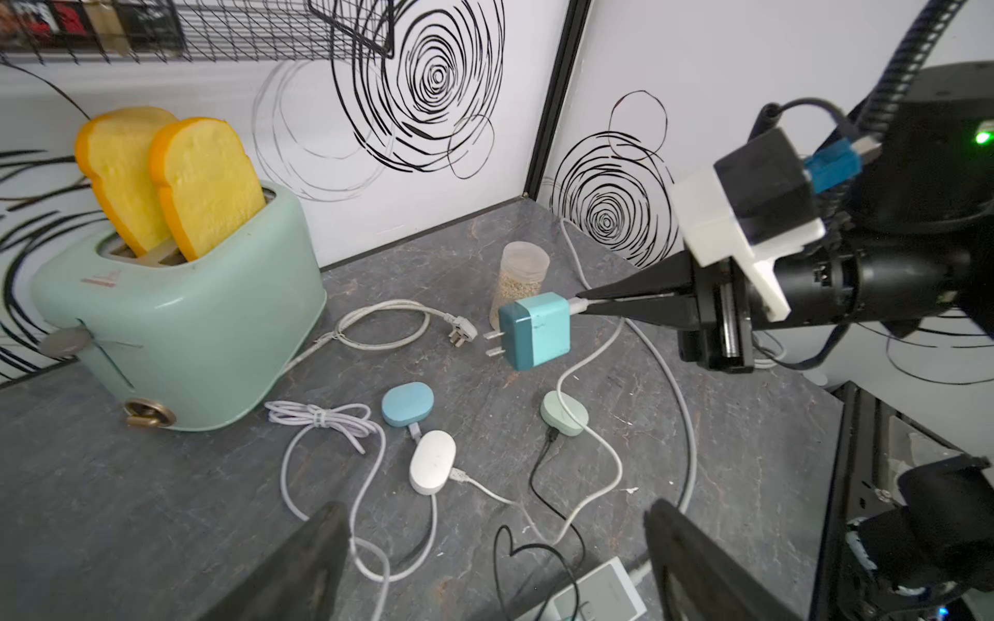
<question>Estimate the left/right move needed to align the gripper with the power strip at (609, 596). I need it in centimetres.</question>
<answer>Right 10.0 cm</answer>
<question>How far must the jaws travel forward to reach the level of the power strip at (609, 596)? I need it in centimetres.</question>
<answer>10.4 cm</answer>
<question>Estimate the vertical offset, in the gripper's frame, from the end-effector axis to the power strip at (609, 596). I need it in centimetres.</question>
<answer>Down 25.6 cm</answer>
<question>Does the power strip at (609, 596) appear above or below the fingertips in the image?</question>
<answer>Below</answer>
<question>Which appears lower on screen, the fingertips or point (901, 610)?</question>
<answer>Point (901, 610)</answer>
